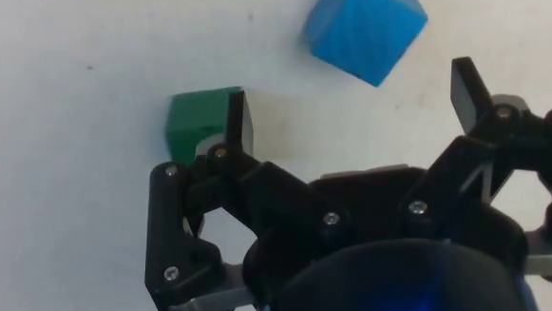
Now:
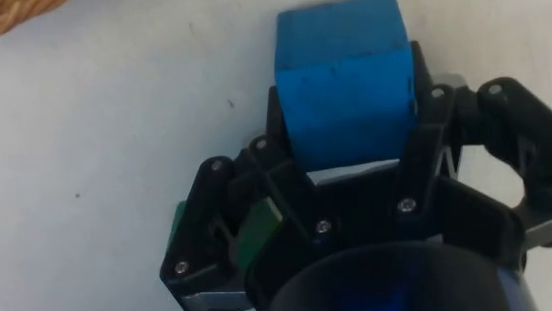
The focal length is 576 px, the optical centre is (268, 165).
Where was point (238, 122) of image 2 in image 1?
[249, 34]
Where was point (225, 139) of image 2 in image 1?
[234, 46]
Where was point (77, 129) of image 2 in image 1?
[117, 6]
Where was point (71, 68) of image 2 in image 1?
out of view
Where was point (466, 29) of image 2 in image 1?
[429, 3]
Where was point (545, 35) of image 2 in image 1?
[476, 23]
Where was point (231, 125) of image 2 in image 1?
[243, 35]
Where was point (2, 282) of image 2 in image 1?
out of view
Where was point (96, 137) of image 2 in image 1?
[130, 17]
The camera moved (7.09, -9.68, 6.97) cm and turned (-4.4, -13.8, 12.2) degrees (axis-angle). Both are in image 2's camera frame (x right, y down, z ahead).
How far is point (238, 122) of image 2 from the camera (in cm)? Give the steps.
Match in image 1: (249, 34)
Lens distortion: small
With the camera's turn undone = (249, 34) rotated by (4.4, 13.8, -12.2) degrees = (356, -24)
Shift in y = -24 − 122 = -146 px
Pixels from centre = -24 − 165 = -189 px
Depth = (focal length × move down − pixels from centre × move ahead) / shift = (576 × (-9.68) − (-189) × 6.97) / (-146) = (-5575.68 − (-1317.33)) / (-146) = -4258.35 / (-146) = 29.2 cm
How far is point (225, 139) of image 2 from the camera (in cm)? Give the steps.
Match in image 1: (234, 46)
Lens distortion: small
With the camera's turn undone = (234, 46) rotated by (4.4, 13.8, -12.2) degrees = (343, -7)
Shift in y = -7 − 139 = -146 px
Pixels from centre = -7 − 165 = -172 px
Depth = (focal length × move down − pixels from centre × move ahead) / shift = (576 × (-9.68) − (-172) × 6.97) / (-146) = (-5575.68 − (-1198.84)) / (-146) = -4376.84 / (-146) = 30.0 cm
